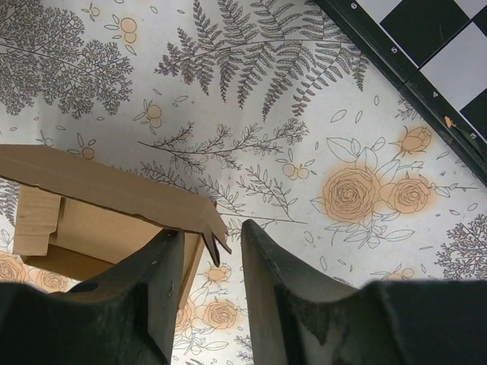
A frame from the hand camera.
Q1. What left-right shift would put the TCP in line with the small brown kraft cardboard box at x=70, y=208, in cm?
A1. 11.4 left

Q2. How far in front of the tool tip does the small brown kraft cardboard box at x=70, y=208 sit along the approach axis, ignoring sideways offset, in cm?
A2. 7.2

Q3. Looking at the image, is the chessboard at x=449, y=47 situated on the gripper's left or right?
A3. right

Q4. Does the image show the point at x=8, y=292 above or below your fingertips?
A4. below

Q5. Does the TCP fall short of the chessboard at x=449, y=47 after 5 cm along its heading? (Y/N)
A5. Y

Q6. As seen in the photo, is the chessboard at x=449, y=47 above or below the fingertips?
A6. above

